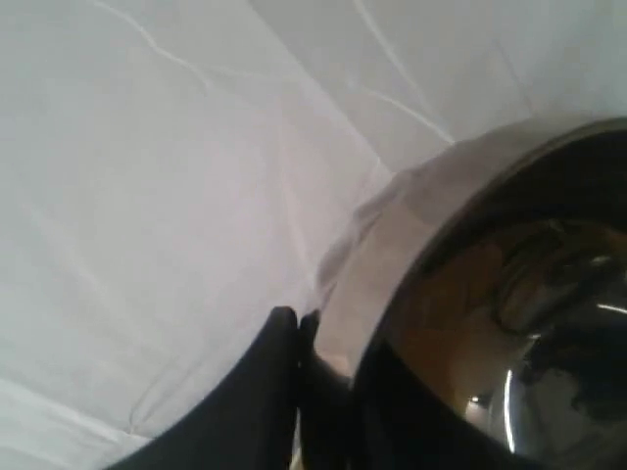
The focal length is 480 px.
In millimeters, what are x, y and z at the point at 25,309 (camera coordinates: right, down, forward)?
(-176, 60, 301)

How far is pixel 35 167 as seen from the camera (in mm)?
257

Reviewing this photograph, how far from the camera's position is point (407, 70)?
272 mm

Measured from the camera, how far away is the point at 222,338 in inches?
13.59

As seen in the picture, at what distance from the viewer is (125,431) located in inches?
14.71

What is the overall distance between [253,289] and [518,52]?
0.724ft

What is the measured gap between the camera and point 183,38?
0.239m

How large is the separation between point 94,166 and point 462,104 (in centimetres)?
21.4

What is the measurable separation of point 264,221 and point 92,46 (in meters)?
0.133

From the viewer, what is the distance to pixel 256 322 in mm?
344

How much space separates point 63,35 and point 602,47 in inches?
11.68

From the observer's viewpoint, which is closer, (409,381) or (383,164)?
(409,381)

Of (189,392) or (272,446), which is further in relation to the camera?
(189,392)

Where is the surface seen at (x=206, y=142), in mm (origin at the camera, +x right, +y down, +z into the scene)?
(-59, -39, 268)

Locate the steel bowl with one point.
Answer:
(470, 294)

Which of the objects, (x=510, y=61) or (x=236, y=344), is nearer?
(x=510, y=61)

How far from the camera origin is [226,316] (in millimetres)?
336

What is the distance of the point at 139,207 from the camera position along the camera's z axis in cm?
28.0
